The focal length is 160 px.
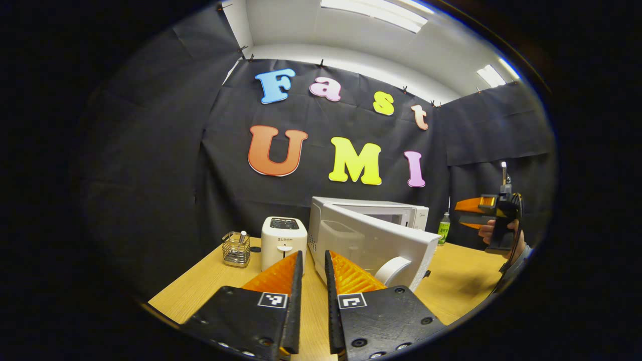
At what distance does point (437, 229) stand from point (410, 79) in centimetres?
167.7

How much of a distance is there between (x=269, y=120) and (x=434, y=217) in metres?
1.308

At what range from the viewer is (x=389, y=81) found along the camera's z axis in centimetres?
104.1

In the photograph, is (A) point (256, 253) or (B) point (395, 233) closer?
(B) point (395, 233)

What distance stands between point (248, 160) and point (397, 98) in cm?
121.1

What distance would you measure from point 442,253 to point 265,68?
5.184 feet

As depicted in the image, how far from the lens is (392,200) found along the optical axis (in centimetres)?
88.8

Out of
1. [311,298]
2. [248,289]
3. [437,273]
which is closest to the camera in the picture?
[248,289]

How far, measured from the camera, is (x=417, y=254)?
118 millimetres

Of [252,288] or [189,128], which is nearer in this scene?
[252,288]

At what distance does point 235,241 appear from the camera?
344mm

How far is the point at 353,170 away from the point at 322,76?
2.555 feet

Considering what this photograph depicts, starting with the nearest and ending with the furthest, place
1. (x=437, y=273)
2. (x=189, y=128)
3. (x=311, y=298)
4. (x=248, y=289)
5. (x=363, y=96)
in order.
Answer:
1. (x=248, y=289)
2. (x=311, y=298)
3. (x=437, y=273)
4. (x=189, y=128)
5. (x=363, y=96)

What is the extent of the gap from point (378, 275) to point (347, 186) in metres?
0.741

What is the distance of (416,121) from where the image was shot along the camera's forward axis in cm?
97.9

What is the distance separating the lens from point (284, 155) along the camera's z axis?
0.776 m

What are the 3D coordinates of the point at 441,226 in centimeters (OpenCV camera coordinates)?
(61.2, 24.5, 59.9)

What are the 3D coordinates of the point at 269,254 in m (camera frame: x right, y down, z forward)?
(-0.113, 0.186, 0.323)

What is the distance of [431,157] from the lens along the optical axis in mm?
985

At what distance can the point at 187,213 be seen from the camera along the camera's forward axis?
540 millimetres

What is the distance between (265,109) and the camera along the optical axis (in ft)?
2.515

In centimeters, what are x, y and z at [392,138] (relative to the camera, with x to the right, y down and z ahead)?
(49.2, -34.5, 94.6)

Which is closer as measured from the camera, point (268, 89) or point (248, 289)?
point (248, 289)
